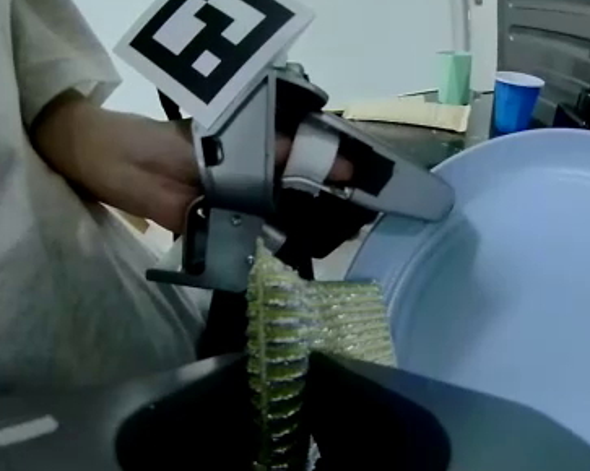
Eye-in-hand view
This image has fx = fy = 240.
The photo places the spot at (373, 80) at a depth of 69.1 inches.
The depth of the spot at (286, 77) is 3.2 inches.
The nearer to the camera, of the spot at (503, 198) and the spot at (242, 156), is the spot at (242, 156).
